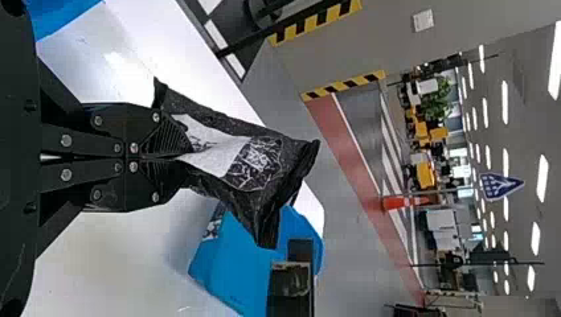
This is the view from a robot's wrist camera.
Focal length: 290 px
The estimated depth of point (222, 32) from the camera is 1.93 meters.
The camera sees point (261, 41) at a depth of 2.34 meters.
The z-distance from the camera to point (256, 64) is 2.21 meters.
Relative to point (521, 160), point (420, 181) is further back by 1.11 meters.
The z-distance from the camera to point (412, 278) is 6.44 meters.
Along the camera's viewing axis, point (445, 299) is 6.08 meters out.
